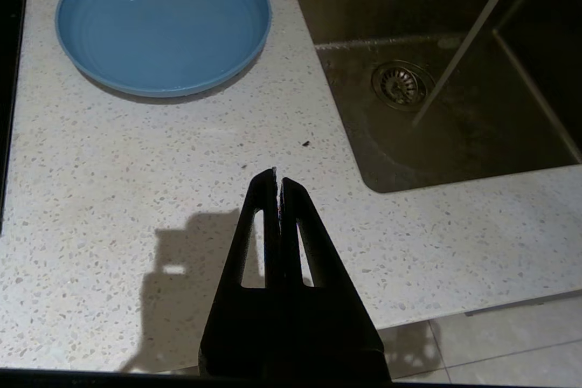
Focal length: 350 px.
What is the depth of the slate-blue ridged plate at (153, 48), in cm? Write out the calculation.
Physical span ≈ 17.4 cm
Opposite edges: (63, 48), (261, 48)
Span in the image = 261 - 63 = 198 px
Depth = focal length * physical span / span in the image = 350 * 17.4 / 198 = 30.8 cm
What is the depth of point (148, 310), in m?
0.25
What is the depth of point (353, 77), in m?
0.62
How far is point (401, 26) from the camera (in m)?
0.63
